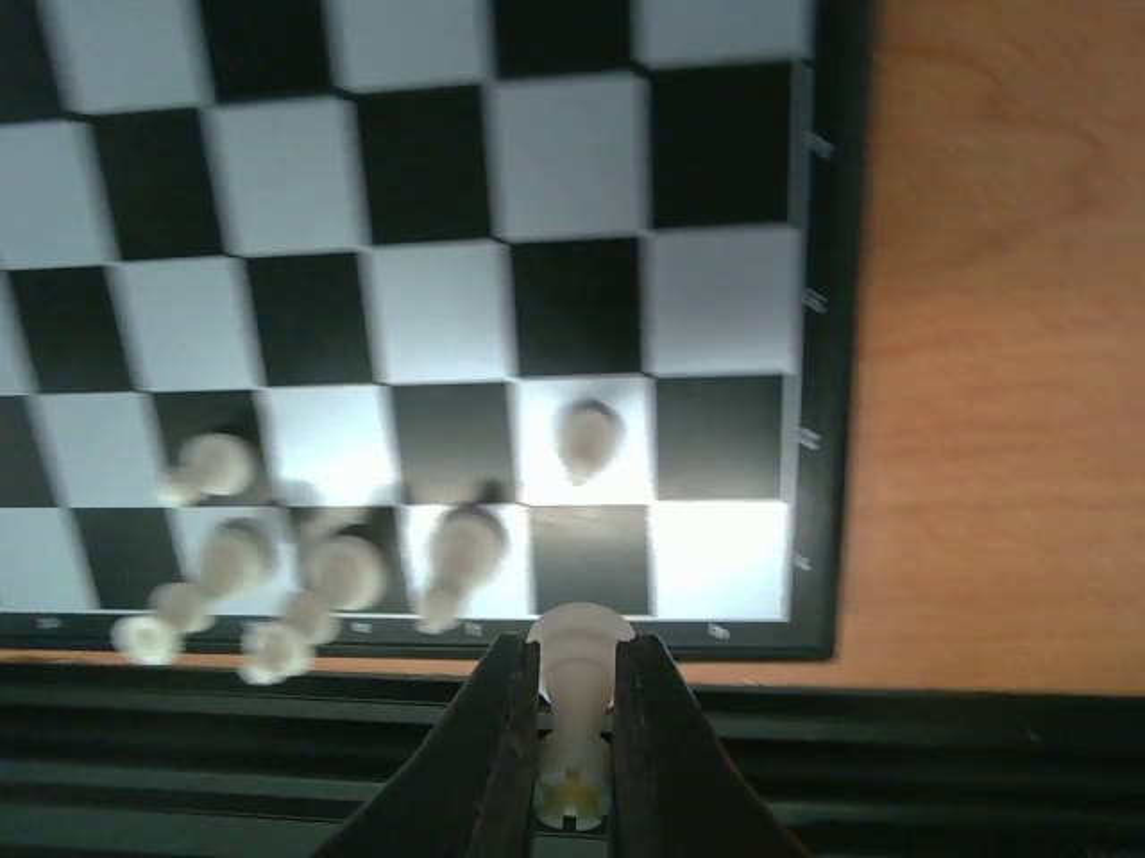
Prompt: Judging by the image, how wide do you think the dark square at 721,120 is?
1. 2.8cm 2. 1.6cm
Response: 1.

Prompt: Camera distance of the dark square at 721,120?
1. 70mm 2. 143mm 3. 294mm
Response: 2.

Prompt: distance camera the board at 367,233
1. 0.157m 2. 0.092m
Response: 1.

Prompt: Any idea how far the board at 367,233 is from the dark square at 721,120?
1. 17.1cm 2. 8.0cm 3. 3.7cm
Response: 2.

